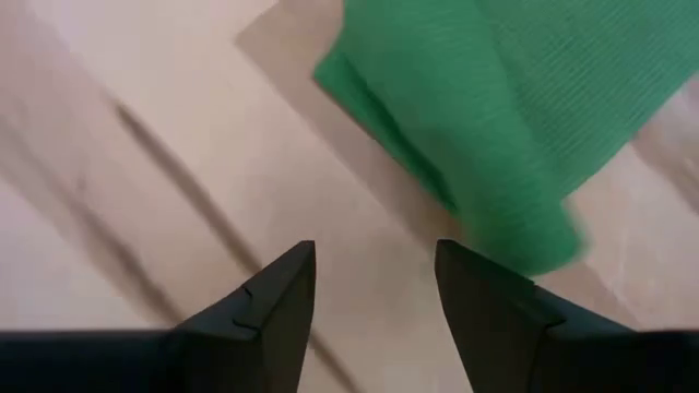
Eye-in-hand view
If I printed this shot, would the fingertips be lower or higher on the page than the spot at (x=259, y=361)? The fingertips are higher in the shot.
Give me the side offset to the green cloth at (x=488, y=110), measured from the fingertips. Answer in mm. Just about 31 millimetres to the right.
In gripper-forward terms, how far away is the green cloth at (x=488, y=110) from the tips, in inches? 0.5 inches more.
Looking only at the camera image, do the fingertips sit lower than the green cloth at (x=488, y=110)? Yes.
